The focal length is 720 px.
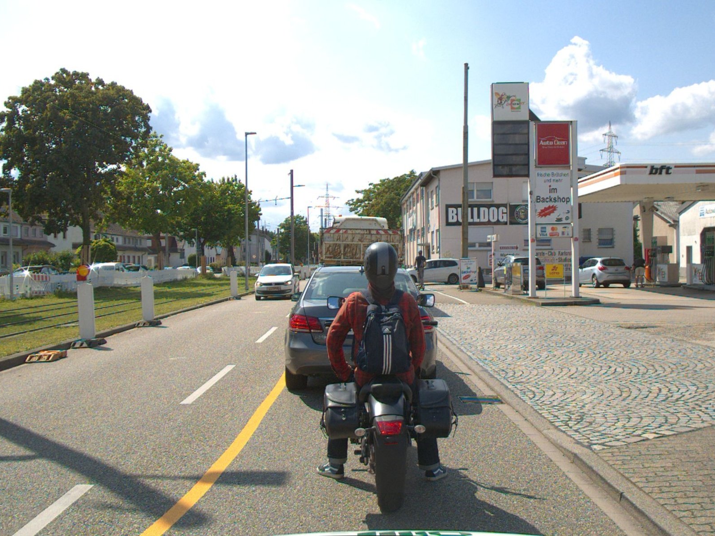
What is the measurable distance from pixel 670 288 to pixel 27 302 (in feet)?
91.1

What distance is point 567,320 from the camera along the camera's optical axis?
17092mm

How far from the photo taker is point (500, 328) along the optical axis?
51.9ft

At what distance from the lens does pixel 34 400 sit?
28.2 ft

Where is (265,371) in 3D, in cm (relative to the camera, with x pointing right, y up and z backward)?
(-130, -141, -1027)

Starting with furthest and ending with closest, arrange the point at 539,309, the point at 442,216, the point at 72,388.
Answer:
the point at 442,216, the point at 539,309, the point at 72,388

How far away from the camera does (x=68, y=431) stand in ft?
22.8

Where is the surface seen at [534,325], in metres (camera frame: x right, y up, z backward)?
(4.06, -1.25, -16.46)

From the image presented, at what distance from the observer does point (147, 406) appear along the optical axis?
799 cm

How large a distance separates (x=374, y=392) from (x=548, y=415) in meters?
3.50

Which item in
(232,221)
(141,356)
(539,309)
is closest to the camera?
(141,356)

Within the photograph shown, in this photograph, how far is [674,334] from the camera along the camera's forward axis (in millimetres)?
13541

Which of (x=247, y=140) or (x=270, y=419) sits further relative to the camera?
(x=247, y=140)

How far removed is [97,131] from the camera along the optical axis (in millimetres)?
38936

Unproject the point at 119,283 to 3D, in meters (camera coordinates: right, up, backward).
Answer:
(-14.86, -0.90, -45.55)

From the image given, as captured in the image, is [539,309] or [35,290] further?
[35,290]

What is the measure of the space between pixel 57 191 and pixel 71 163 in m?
4.30

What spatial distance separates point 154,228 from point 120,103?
1677cm

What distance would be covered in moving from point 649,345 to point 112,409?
868cm

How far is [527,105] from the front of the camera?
25.3m

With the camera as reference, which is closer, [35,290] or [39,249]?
[35,290]

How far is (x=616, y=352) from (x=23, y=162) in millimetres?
38383

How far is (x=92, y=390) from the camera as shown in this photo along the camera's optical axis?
9144 millimetres
